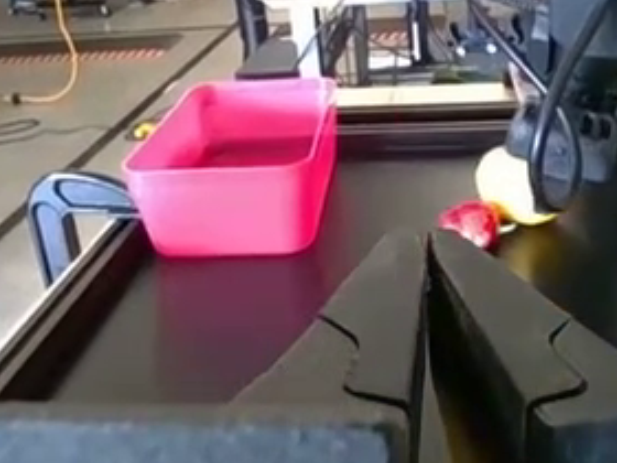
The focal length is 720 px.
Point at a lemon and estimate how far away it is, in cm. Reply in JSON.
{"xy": [510, 188], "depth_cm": 46.7}
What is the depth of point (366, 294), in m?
0.080
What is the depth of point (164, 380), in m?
0.371
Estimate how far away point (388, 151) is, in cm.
62.0
